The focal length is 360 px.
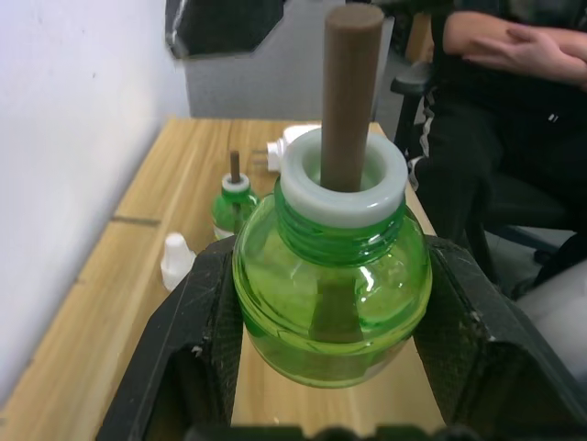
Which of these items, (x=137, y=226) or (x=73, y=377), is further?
(x=137, y=226)

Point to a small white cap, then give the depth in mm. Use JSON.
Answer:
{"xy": [175, 256], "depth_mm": 241}

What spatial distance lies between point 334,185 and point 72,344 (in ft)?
0.767

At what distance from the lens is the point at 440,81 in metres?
0.888

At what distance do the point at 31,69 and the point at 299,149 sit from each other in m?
0.300

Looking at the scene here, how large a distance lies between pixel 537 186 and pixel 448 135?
0.817ft

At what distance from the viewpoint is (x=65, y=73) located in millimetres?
317

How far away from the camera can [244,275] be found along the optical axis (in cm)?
7.2

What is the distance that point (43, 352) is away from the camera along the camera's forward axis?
0.225m

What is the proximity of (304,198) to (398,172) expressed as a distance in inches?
0.71

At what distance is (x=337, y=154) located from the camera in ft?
0.199

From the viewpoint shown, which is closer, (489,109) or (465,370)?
(465,370)

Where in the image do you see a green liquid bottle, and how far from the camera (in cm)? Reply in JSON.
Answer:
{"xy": [330, 285], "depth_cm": 6.7}

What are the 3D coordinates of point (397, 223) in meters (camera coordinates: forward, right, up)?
(0.065, 0.019, -0.002)

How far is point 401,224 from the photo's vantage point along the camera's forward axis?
6.7cm

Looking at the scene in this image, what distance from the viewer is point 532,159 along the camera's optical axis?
85.1 cm

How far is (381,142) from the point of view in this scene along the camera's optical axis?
0.069 meters

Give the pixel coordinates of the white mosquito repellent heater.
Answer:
(286,140)

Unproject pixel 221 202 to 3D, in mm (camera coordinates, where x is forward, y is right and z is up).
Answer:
(288, -54, 10)

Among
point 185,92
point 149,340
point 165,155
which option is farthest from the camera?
point 185,92

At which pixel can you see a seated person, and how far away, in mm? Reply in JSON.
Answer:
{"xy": [515, 55], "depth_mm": 724}
